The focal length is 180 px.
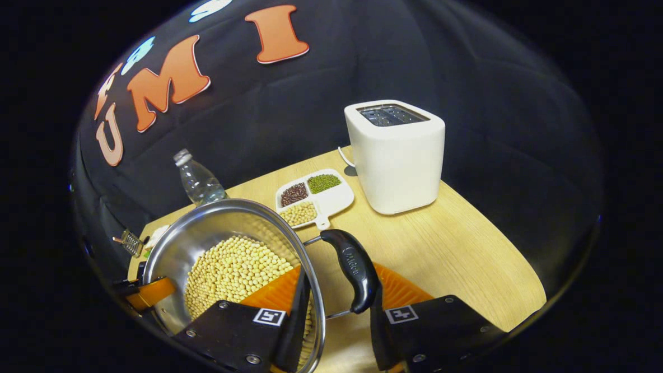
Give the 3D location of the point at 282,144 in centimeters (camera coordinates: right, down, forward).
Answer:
(-16.5, -16.1, 57.3)

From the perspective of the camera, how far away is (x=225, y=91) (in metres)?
0.412

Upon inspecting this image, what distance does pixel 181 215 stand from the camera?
18.01 inches

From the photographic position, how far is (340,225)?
30.1cm

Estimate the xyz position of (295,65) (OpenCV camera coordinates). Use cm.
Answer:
(-11.3, -42.4, 43.0)

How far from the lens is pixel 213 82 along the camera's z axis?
374mm

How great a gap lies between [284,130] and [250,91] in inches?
7.57

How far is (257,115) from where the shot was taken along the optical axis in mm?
495

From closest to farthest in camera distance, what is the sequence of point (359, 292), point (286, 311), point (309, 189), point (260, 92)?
1. point (286, 311)
2. point (359, 292)
3. point (309, 189)
4. point (260, 92)

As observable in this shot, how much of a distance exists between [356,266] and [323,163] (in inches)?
16.40

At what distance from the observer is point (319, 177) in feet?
1.378

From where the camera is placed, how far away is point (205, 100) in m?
0.402

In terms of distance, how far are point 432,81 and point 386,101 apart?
312 millimetres

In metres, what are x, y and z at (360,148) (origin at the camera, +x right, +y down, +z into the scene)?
(0.043, -0.065, 0.259)

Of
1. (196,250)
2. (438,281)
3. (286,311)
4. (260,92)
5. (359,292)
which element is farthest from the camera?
(260,92)

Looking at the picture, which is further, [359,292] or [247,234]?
[247,234]

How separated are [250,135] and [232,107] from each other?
125 millimetres

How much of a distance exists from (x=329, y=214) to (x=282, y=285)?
0.215 meters

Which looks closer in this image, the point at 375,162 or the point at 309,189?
the point at 375,162

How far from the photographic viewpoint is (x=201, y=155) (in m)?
0.500

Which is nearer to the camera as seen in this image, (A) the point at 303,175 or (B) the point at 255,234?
(B) the point at 255,234

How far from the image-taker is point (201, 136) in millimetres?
463

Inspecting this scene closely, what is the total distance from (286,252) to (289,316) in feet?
0.395
